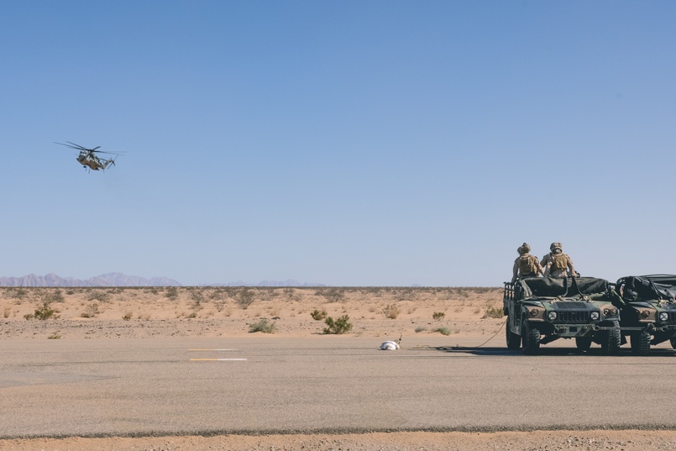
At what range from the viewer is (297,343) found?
24.0 m

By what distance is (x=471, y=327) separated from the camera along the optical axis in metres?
36.6

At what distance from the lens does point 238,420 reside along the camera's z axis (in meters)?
10.7

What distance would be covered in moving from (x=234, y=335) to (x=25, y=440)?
21.2 meters

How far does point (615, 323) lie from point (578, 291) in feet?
5.06

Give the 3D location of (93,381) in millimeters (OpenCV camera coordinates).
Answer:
(-4193, 2684, 14642)

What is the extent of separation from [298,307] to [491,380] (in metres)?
45.9

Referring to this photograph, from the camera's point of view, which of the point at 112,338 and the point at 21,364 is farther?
the point at 112,338

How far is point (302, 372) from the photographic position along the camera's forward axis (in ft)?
52.4

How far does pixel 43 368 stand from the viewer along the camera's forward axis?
16.9m

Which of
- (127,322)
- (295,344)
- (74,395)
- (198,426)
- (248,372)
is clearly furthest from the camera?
(127,322)

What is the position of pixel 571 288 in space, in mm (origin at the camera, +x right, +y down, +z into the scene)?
(5704, 1542, 20376)

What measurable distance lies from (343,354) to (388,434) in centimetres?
993

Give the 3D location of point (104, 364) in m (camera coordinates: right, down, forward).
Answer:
(-4.81, 2.86, 17.58)

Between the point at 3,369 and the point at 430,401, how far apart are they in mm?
9126

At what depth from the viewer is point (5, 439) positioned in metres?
9.81

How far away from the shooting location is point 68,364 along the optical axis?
17619mm

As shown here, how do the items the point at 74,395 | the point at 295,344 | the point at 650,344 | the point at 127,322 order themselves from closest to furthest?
the point at 74,395
the point at 650,344
the point at 295,344
the point at 127,322

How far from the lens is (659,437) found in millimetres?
9637

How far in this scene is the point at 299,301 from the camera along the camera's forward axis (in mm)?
72542

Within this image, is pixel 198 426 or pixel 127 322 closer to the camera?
pixel 198 426

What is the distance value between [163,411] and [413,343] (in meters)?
13.7
